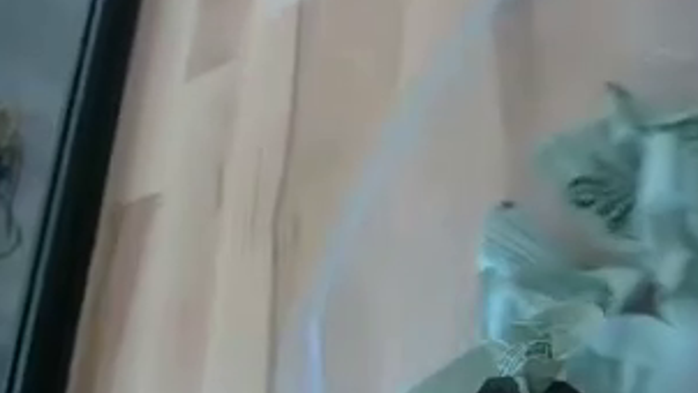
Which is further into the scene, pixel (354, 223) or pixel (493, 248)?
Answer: Pixel (354, 223)
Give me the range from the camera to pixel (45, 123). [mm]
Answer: 2660mm
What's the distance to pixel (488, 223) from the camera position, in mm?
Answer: 197mm
